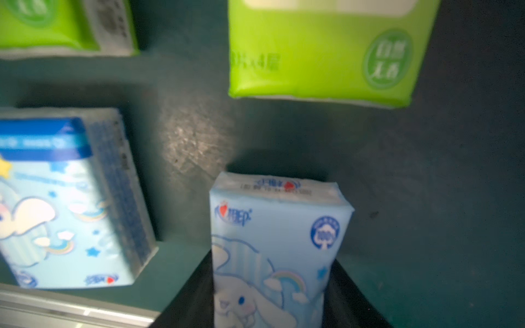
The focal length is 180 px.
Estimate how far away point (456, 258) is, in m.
0.105
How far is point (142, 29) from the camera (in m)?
0.069
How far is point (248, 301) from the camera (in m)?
0.074
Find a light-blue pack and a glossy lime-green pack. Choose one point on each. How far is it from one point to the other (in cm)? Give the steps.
Light-blue pack: at (270, 270), depth ≈ 7.0 cm
Glossy lime-green pack: at (332, 50), depth ≈ 4.9 cm
Gap in the image plane ≈ 6.8 cm
Depth gap = 7.0 - 4.9 = 2.1 cm
Straight-line distance = √(gap in the image plane² + depth gap²) = √(6.8² + 2.1²) = 7.1 cm
